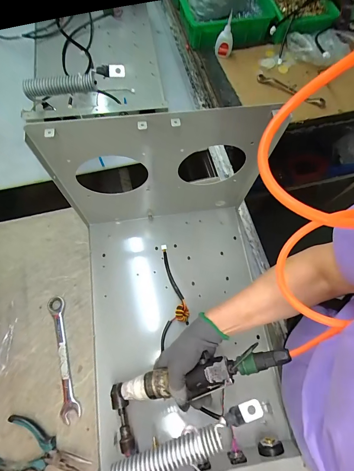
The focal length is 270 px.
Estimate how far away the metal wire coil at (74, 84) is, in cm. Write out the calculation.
Opposite edges: (23, 92), (125, 73)
Real size across the view ≈ 20.5 cm
Size in pixels = sqrt((125 - 23)^2 + (92 - 73)^2) = 104 px
Distance from the camera = focal length * real size / size in pixels = 270 * 20.5 / 104 = 53.2 cm
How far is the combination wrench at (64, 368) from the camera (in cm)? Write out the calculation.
Opposite edges: (55, 296), (70, 423)
Real size across the view ≈ 24.0 cm
Size in pixels = sqrt((70 - 55)^2 + (423 - 296)^2) = 128 px
Distance from the camera = focal length * real size / size in pixels = 270 * 24.0 / 128 = 50.6 cm
